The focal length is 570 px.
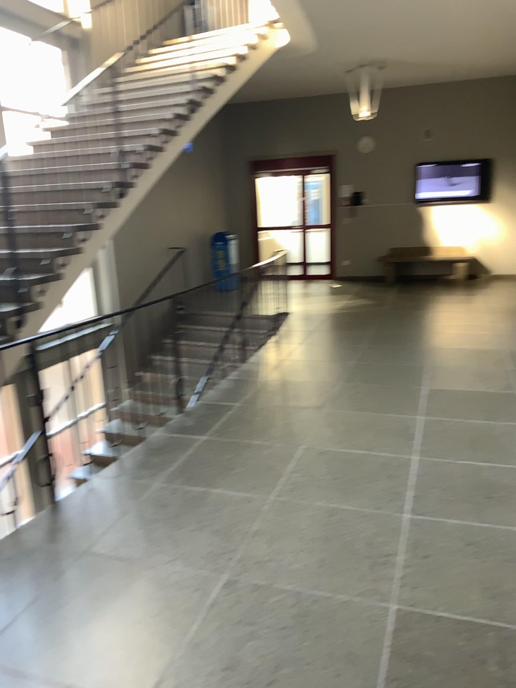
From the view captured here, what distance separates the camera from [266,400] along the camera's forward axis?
178 inches

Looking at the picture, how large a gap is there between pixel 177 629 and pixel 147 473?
4.41 feet

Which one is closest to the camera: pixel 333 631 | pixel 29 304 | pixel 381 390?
pixel 333 631

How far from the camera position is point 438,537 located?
2.60 metres

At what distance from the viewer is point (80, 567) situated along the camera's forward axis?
98.7 inches

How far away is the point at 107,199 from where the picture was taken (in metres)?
4.73

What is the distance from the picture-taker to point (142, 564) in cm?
251

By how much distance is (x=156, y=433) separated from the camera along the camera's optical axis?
12.9 ft

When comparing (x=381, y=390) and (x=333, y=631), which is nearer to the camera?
(x=333, y=631)

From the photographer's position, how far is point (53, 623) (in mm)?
2170

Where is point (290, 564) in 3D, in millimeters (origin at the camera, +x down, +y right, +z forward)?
(959, 134, 2465)

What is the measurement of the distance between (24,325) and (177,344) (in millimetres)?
1287

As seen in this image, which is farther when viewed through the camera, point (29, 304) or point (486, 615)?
point (29, 304)

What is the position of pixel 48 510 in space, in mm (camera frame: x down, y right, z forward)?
(881, -1100, 2986)

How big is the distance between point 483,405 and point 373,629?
254 cm

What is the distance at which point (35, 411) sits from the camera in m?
2.99

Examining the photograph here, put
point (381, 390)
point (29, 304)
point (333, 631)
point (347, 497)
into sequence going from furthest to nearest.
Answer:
point (381, 390), point (29, 304), point (347, 497), point (333, 631)

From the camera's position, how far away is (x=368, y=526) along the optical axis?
8.92 ft

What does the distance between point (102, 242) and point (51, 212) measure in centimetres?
45

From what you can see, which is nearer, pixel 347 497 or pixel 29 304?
pixel 347 497

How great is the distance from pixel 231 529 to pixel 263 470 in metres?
0.64

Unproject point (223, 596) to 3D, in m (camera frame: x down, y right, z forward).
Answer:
(1.02, -0.14, 2.28)

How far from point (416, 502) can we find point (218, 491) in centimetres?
105
